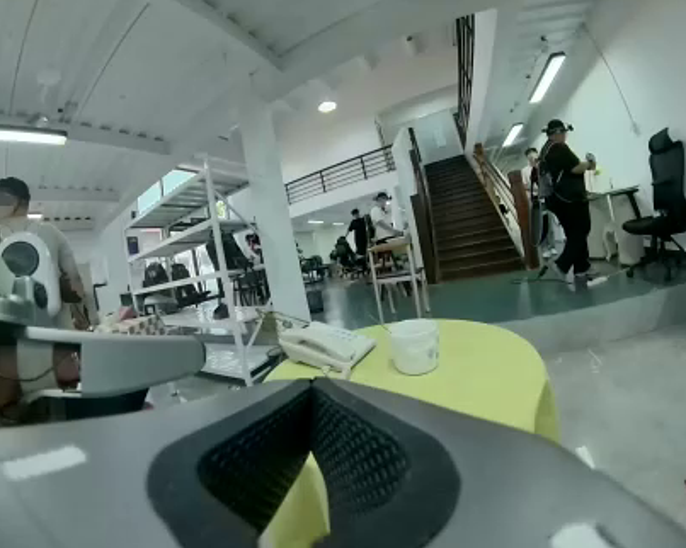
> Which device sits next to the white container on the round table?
A white telephone sits next to the container.
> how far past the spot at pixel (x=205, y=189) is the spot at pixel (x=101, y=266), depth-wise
around 217cm
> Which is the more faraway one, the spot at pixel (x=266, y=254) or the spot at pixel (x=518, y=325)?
the spot at pixel (x=266, y=254)
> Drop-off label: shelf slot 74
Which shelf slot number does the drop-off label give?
Slot 74
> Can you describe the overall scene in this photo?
This is a large, bright indoor workspace with white walls, a staircase and an upper level with a railing. Several people are standing around the room, and there are shelves, chairs and a covered round table. Part of the gripper fills the foreground.
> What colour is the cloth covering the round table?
The tablecloth is yellow.
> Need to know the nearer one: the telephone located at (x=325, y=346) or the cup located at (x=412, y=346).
the cup
